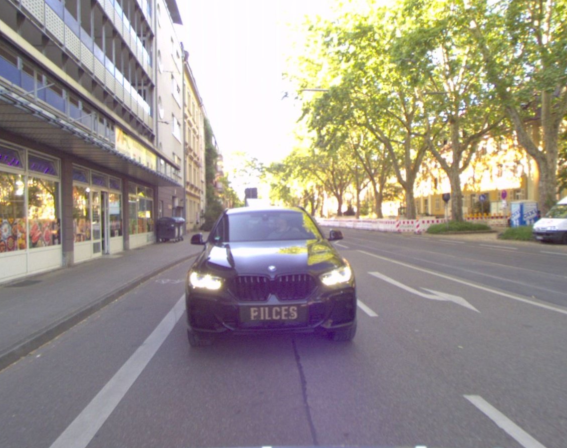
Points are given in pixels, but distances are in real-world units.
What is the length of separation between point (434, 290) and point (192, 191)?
34442 millimetres

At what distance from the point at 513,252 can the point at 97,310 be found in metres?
15.6

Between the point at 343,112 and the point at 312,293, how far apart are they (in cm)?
3399

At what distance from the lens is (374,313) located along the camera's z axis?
7.58m

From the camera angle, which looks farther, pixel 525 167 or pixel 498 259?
pixel 525 167

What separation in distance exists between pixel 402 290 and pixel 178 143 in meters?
26.9

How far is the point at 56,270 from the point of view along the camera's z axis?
11879mm

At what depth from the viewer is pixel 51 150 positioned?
1125cm

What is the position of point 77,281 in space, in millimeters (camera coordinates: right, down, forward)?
(-5004, 1384, 10862)

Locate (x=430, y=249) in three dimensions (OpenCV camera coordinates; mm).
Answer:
(6288, 1090, 19945)

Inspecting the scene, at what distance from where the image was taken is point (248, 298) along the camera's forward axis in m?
4.95

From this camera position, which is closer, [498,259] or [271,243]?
[271,243]

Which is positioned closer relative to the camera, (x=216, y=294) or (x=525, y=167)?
(x=216, y=294)

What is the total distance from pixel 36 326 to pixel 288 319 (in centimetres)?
408

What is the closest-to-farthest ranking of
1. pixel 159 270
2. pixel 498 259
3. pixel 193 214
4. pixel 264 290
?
1. pixel 264 290
2. pixel 159 270
3. pixel 498 259
4. pixel 193 214

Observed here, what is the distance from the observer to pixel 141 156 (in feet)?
52.3

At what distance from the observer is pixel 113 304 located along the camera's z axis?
856 centimetres

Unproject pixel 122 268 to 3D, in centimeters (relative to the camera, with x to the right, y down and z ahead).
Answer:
(-480, 132, 1332)

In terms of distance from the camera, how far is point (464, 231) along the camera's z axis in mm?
34148

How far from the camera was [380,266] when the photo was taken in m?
14.1

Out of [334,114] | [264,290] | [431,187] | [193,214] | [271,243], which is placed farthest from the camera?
[431,187]

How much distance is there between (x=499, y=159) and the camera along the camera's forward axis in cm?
5062

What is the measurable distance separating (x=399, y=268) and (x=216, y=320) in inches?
388
